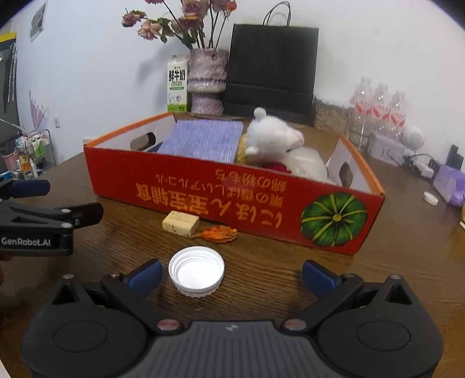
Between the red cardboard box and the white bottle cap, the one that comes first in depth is the white bottle cap.
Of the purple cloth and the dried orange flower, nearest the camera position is the dried orange flower.
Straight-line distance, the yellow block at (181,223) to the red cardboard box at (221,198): 0.05 metres.
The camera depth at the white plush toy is 0.21 metres.
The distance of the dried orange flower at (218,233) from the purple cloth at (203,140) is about 0.14 metres.
